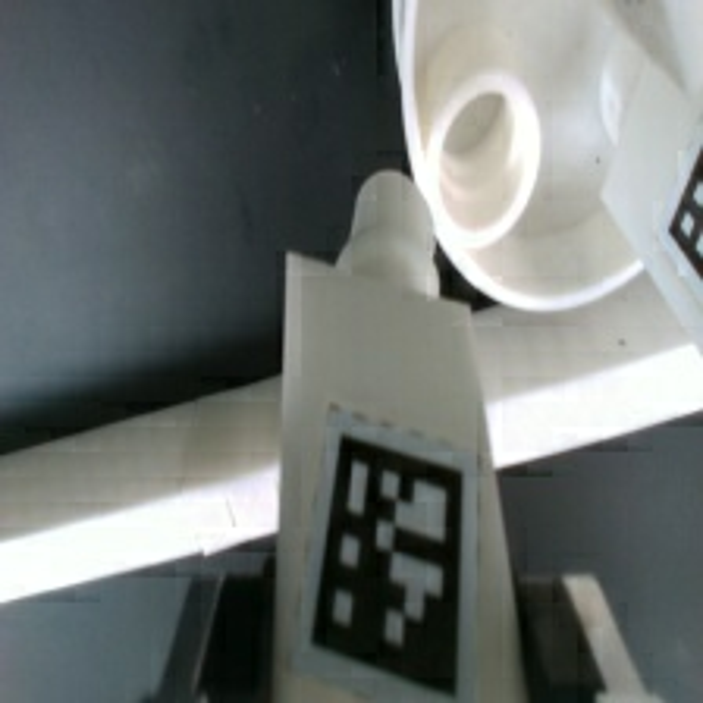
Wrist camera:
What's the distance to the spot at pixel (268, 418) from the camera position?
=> 7.8 in
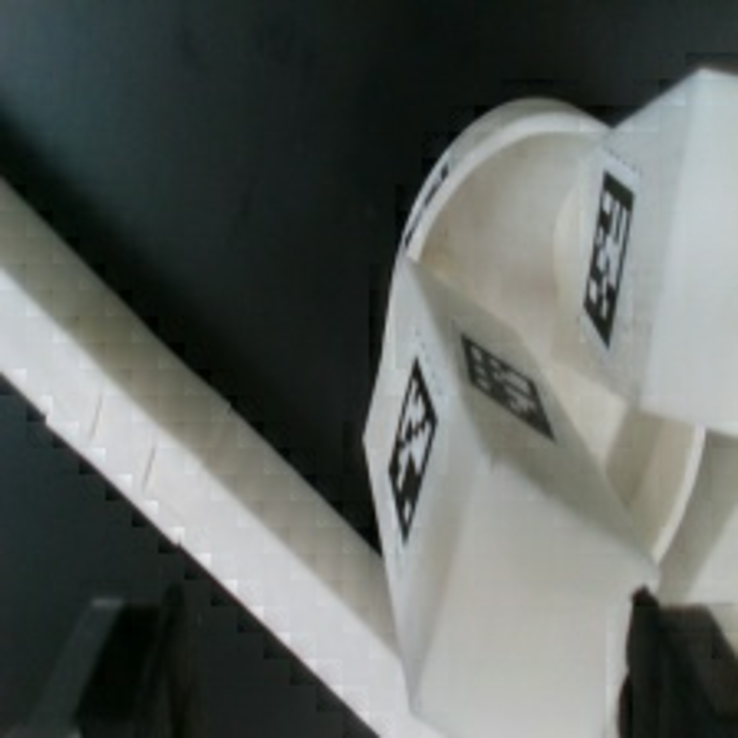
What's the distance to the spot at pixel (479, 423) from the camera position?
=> 3.9 in
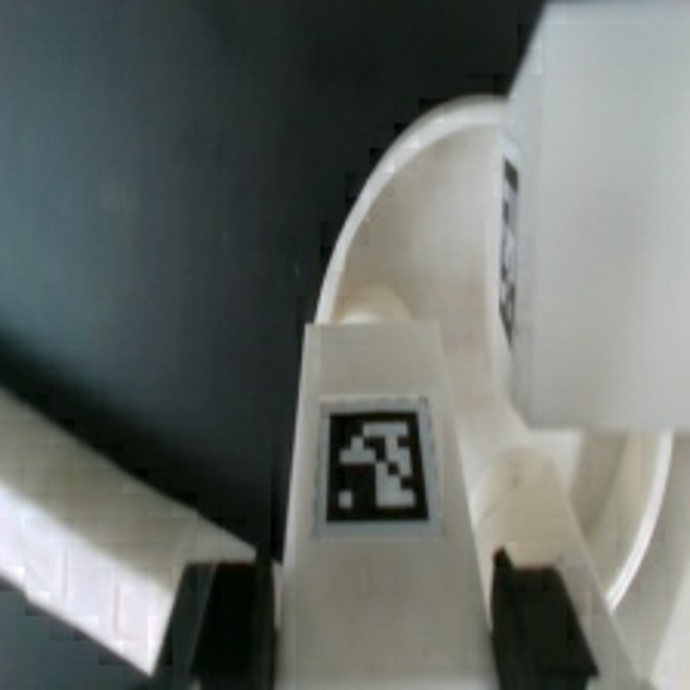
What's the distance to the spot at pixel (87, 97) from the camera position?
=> 7.0 in
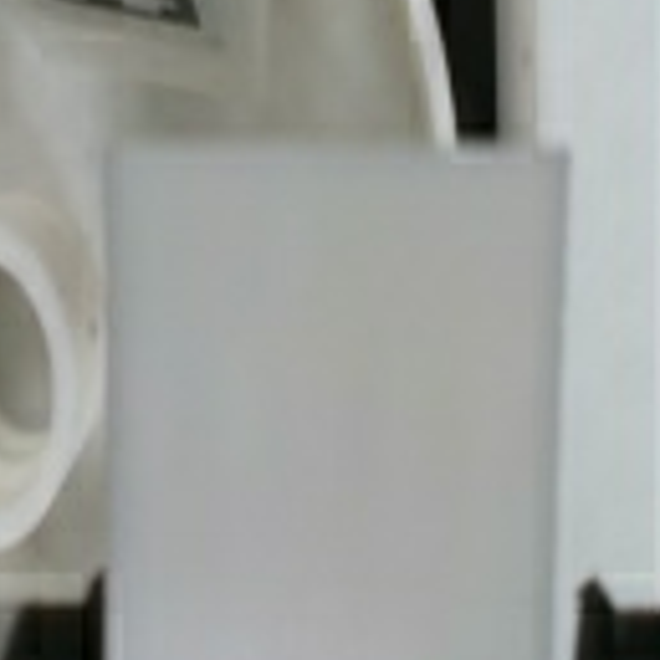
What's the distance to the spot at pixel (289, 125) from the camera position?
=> 6.1 in
